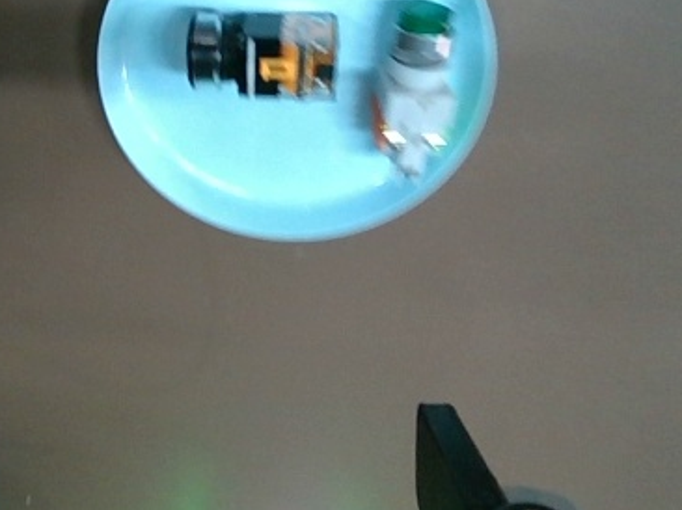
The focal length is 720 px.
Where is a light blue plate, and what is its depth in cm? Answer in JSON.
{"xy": [278, 170], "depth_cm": 38.5}
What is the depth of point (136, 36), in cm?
34.1
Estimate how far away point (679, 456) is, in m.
0.512
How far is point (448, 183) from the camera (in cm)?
39.0
